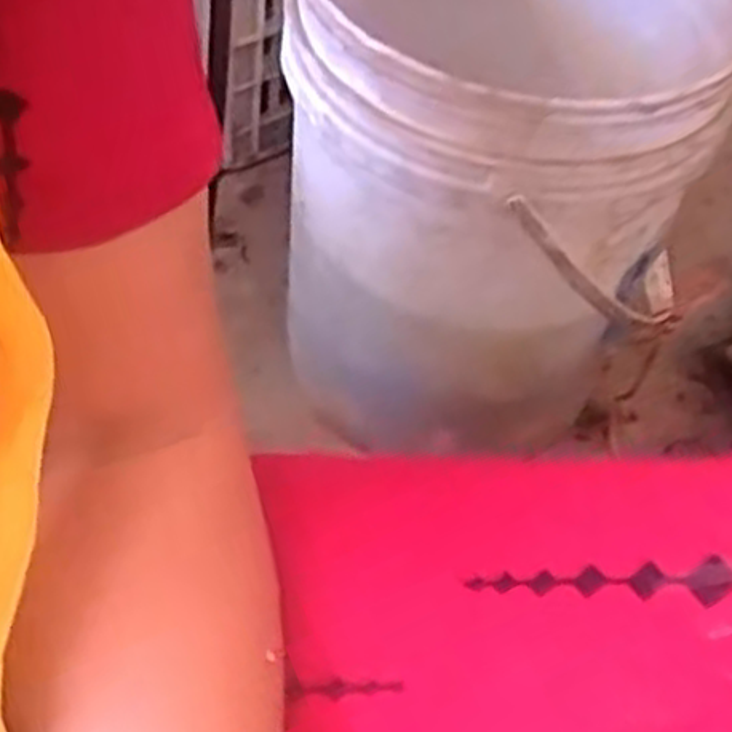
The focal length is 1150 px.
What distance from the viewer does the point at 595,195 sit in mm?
701

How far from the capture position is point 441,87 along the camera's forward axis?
66.9cm

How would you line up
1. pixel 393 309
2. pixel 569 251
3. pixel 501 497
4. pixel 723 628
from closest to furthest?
pixel 723 628
pixel 501 497
pixel 569 251
pixel 393 309

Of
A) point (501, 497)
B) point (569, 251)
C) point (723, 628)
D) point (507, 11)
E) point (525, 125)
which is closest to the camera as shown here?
point (723, 628)

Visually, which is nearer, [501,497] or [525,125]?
[501,497]

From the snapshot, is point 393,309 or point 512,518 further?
point 393,309

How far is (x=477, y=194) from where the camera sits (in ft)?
2.305

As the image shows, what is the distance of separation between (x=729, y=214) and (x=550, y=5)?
0.458 m

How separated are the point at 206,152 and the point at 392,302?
51.3 cm

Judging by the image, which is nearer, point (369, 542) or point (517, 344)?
point (369, 542)

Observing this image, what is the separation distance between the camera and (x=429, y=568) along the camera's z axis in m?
0.339

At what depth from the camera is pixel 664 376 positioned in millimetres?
1051

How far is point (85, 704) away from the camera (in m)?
0.305

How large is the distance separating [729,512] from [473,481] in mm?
73

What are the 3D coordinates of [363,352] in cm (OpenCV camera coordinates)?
(-0.2, -1.0, 85.7)

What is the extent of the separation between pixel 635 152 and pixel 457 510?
41.0 centimetres

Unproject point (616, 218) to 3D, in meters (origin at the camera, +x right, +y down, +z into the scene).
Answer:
(0.159, -0.094, 0.738)

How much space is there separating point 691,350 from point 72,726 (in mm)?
918

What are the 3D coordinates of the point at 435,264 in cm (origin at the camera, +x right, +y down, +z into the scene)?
(4.6, -6.7, 76.2)

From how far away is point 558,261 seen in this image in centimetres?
73.2

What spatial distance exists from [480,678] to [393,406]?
1.906 ft

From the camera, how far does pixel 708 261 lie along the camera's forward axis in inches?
47.66

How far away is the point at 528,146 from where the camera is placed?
669 mm
